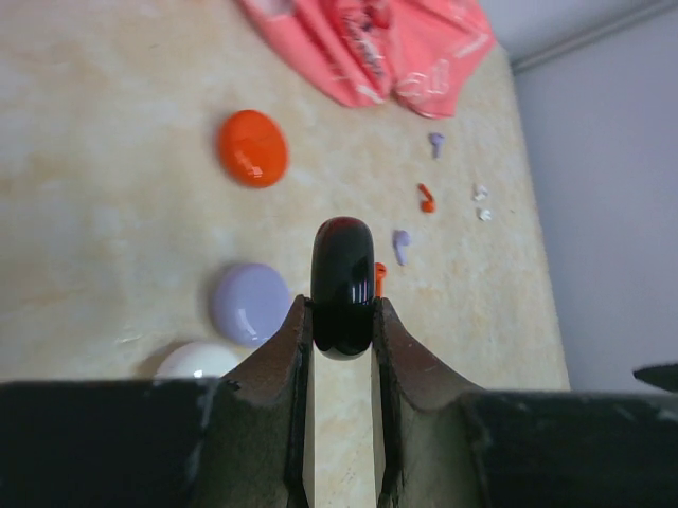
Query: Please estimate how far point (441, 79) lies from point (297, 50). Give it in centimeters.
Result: My estimate is 17.7 centimeters.
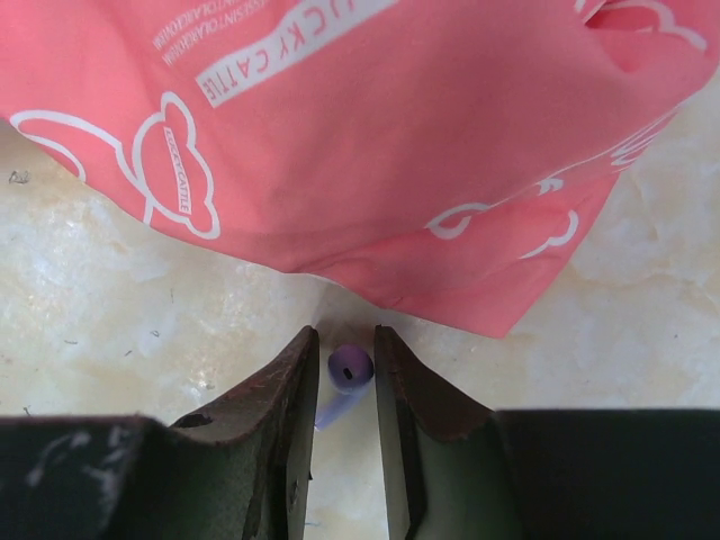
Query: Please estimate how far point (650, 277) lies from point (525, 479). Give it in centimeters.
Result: My estimate is 14.7 centimeters.
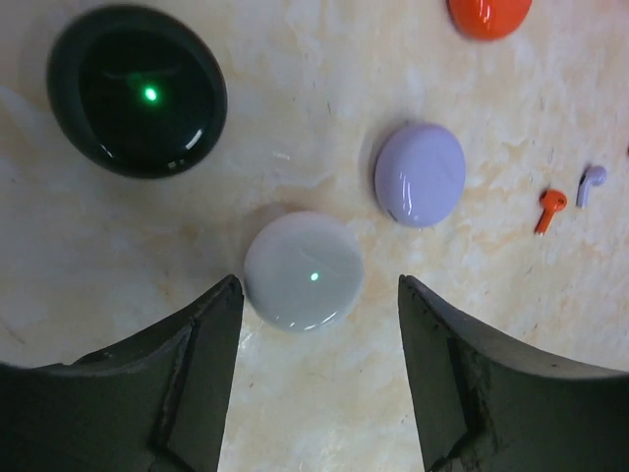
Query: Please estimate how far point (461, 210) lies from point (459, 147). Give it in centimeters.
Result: My estimate is 5.2 centimeters.
